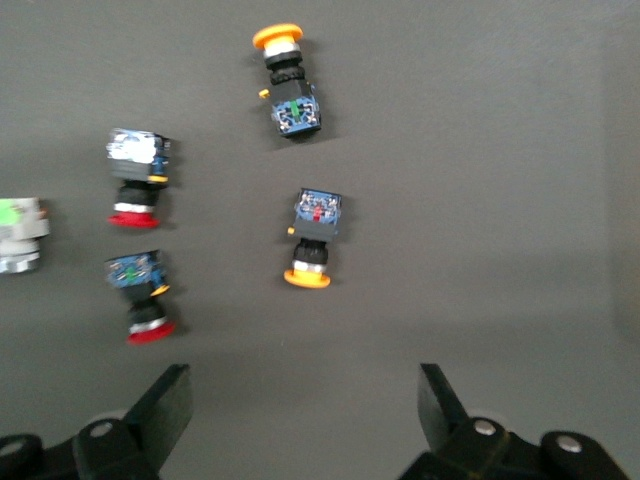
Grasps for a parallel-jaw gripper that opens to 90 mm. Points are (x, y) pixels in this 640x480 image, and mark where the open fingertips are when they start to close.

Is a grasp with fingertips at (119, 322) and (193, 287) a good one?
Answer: Yes

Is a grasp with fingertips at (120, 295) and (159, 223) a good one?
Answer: No

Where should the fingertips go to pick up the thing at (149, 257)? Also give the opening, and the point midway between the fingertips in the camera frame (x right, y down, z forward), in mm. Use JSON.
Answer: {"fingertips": [[125, 314], [178, 262]], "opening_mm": 71, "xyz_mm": [-151, 42, 340]}

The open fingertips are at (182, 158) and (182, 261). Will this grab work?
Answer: No

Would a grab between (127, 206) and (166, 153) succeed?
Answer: No

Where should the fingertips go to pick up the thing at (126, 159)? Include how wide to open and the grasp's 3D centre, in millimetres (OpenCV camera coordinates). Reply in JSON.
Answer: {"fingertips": [[113, 180], [180, 180]], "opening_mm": 58, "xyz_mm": [-149, -52, 325]}

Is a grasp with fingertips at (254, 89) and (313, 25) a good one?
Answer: Yes

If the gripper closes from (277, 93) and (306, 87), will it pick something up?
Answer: No

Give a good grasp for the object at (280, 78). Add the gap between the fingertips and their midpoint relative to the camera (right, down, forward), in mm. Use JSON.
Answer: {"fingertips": [[257, 95], [324, 79]], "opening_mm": 55, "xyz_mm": [-26, -123, 309]}

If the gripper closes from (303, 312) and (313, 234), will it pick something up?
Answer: No

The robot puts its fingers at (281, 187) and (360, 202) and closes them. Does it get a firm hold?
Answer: Yes

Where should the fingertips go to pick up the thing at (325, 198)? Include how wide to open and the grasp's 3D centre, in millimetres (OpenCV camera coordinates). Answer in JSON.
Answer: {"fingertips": [[278, 229], [347, 240]], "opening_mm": 59, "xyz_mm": [-8, -6, 328]}

